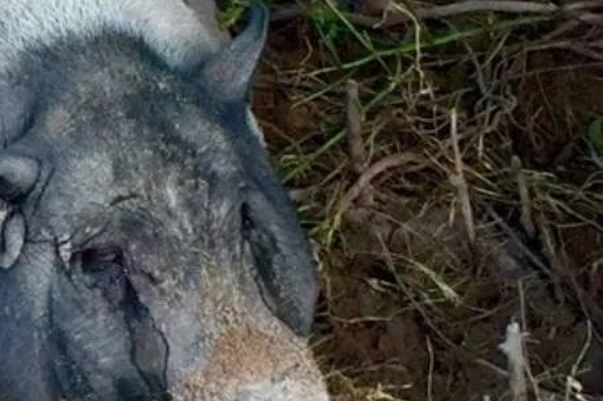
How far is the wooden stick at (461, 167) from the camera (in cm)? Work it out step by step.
Endpoints: (451, 108), (473, 244)
Actual span ≈ 25.6 cm
Apparent span = √((473 − 451)² + (244 − 108)²) = 138 px
Focal length ≈ 1940 px
Distance from the camera = focal length × actual span ÷ apparent span = 1940 × 25.6 ÷ 138 = 359.9 cm
